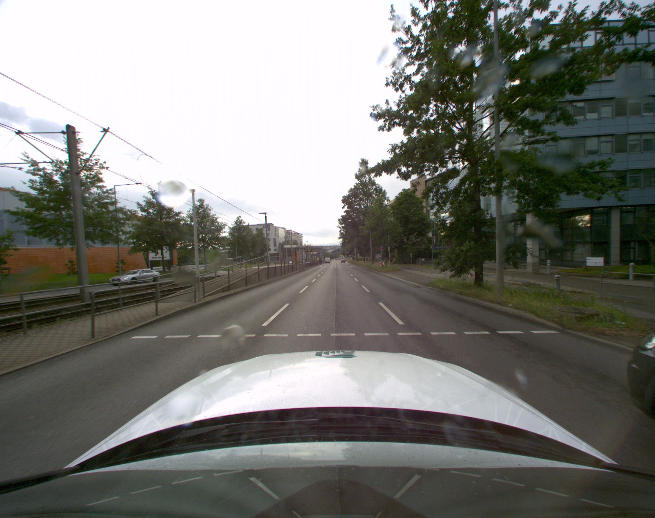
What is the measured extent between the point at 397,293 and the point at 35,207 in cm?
3243

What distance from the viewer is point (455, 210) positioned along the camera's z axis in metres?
10.0

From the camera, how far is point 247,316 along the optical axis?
6933 mm

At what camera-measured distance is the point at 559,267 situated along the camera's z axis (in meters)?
26.4

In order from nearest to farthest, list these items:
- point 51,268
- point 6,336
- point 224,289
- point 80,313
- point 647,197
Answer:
point 6,336, point 80,313, point 224,289, point 647,197, point 51,268

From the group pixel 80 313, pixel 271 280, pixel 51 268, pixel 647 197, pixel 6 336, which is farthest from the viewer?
pixel 51 268

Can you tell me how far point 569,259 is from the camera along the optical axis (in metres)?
26.7

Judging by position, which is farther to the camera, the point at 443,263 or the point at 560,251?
the point at 560,251

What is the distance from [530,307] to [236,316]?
7968 millimetres

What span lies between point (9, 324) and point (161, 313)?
352cm

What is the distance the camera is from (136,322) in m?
6.16

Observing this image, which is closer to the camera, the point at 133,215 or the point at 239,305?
the point at 239,305

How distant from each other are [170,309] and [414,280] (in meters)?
14.1

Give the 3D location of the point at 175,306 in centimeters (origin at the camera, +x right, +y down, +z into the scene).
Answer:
(-518, 160, 812)

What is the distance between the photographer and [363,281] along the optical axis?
17.3 metres

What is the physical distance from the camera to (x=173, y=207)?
37.2 m

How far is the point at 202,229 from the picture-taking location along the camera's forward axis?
4453 cm

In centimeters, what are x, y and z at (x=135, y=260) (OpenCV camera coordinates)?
(-3515, 55, 4389)

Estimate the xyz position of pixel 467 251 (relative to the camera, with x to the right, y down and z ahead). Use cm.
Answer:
(535, -23, 970)

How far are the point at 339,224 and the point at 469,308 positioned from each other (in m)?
36.0

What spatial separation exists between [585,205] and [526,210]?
72.5 feet

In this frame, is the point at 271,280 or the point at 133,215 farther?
the point at 133,215

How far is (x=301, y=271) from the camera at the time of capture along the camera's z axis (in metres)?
32.7
